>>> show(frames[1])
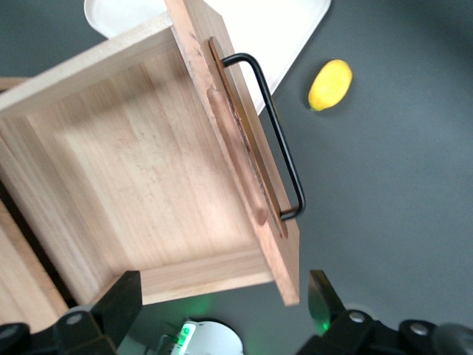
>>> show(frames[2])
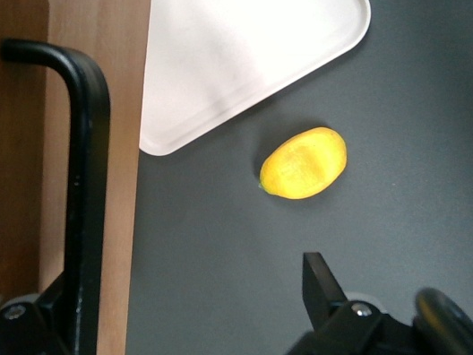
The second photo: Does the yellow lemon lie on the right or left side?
right
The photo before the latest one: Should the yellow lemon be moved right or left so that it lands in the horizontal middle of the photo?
left
